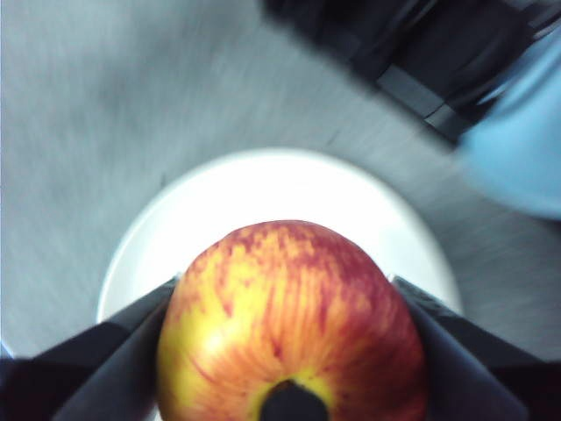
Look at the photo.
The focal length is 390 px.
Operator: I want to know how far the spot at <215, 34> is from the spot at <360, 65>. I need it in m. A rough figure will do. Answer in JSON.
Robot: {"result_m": 0.12}
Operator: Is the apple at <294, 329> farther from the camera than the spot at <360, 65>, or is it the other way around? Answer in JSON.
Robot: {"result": "spot at <360, 65>"}
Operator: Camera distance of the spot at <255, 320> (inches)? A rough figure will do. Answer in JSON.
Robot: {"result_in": 3}
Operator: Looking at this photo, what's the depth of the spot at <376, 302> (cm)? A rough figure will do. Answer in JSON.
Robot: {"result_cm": 9}
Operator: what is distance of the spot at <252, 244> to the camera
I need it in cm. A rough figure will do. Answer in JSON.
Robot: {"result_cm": 9}
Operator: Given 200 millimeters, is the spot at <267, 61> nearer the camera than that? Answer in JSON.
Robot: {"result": false}
